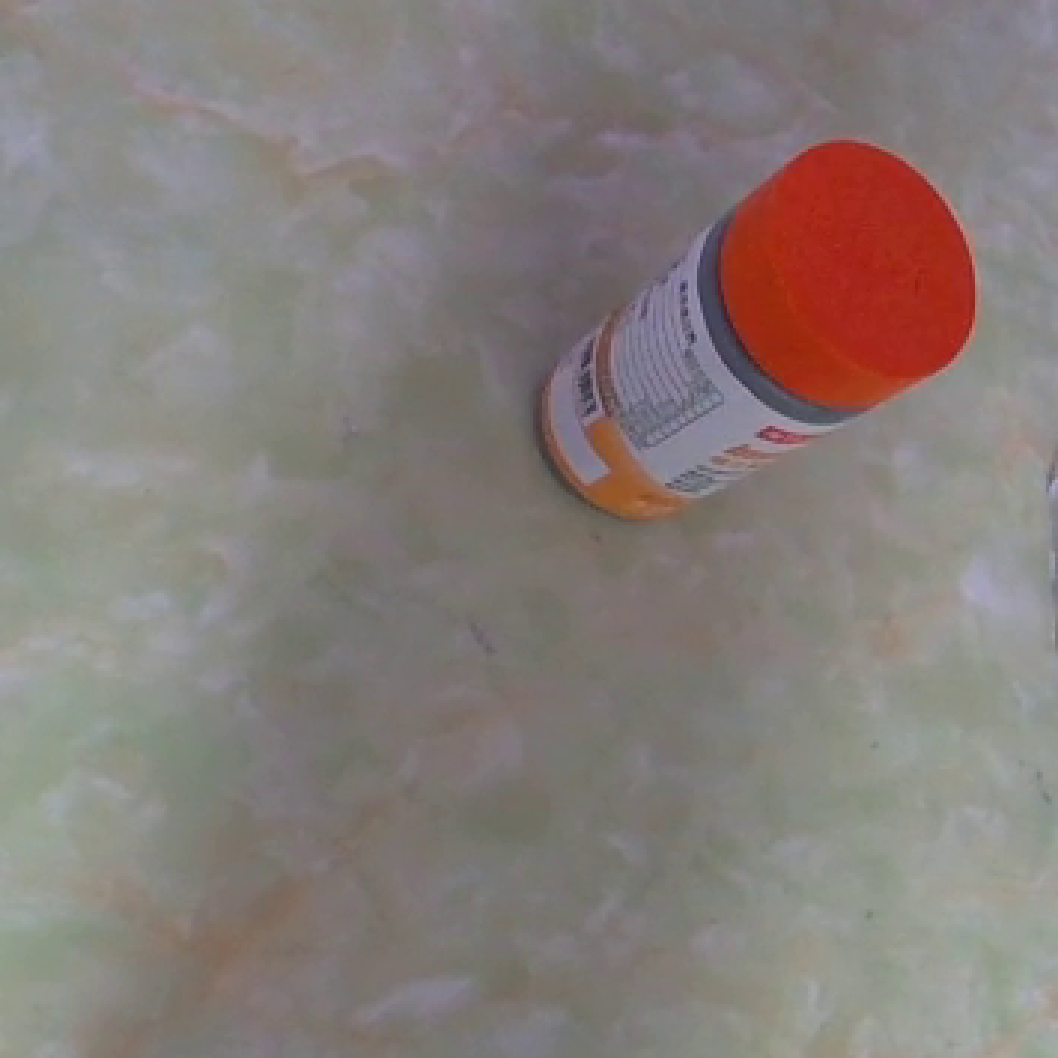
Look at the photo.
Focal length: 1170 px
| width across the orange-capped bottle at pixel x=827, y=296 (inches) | 1.9 |
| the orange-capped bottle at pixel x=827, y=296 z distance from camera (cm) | 22.7 |
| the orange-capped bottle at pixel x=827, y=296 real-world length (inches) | 4.5 |
